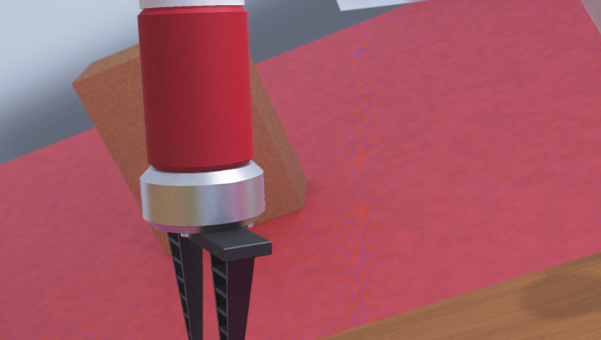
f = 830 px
<question>Give me the depth of pixel (226, 278). Give it in metres.</question>
<answer>about 0.36 m</answer>
<question>Give me the depth of pixel (556, 65). Give it in metres.</question>
<answer>about 3.27 m</answer>
<question>Give me the depth of pixel (254, 229). Give it in metres.</question>
<answer>about 3.06 m</answer>
<question>Give me the depth of pixel (261, 108). Give it in metres.</question>
<answer>about 2.96 m</answer>
